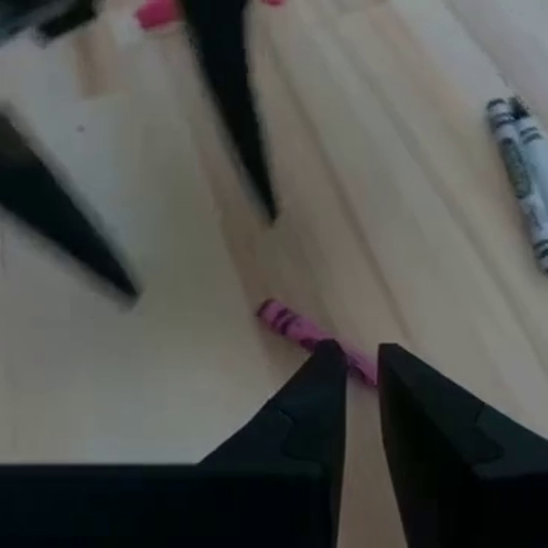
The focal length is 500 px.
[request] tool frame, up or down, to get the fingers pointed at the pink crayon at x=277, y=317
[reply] Down.
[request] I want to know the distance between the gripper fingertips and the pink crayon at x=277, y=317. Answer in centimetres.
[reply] Around 8.1 cm.
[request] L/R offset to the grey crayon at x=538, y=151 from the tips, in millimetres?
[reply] Right: 77 mm.
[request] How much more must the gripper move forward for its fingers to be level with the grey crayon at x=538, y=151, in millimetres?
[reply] Around 110 mm.
